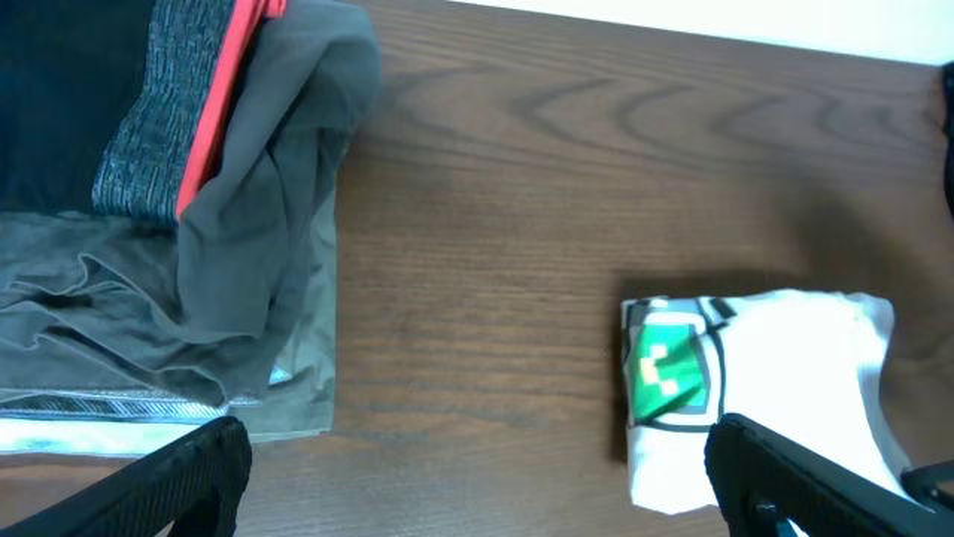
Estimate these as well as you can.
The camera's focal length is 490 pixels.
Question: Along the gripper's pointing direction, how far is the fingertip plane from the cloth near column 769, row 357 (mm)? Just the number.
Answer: 194

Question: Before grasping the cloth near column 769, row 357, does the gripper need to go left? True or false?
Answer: false

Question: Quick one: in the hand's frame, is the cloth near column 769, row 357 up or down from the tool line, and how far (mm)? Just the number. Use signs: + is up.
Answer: -123

